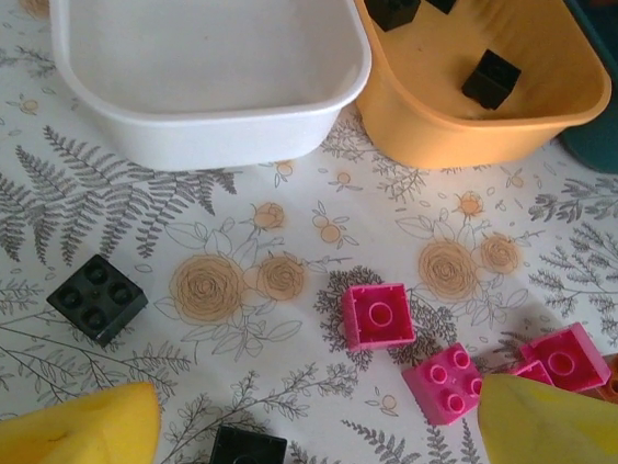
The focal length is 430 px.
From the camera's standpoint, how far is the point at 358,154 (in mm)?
294

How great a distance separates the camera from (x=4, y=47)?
277 mm

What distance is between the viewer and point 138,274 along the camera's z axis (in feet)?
0.76

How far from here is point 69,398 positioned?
0.20 metres

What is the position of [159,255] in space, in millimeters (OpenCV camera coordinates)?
(-83, 13, 238)

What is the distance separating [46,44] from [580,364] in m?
0.38

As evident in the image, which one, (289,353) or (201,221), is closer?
(289,353)

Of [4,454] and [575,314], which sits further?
[575,314]

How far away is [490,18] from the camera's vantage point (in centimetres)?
36.1

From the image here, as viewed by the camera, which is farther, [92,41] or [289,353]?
[92,41]

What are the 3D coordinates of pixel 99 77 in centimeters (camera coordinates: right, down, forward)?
(-13.3, -9.8, 27.2)

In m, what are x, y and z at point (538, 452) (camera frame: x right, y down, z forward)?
(0.038, 0.036, 0.069)

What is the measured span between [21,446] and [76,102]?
0.25m

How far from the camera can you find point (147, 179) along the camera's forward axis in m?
0.26

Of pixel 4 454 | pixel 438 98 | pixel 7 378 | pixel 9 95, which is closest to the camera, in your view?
pixel 4 454

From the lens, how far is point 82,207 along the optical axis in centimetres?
24.1

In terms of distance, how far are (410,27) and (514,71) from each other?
92 millimetres

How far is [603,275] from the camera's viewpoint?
0.29 meters

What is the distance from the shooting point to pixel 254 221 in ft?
0.85

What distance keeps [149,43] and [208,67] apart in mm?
44

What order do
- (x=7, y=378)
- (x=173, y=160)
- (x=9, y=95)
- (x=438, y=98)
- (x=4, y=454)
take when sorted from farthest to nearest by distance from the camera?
(x=438, y=98)
(x=9, y=95)
(x=173, y=160)
(x=7, y=378)
(x=4, y=454)

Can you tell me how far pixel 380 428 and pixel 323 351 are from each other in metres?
0.05

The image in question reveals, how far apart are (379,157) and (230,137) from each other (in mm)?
114
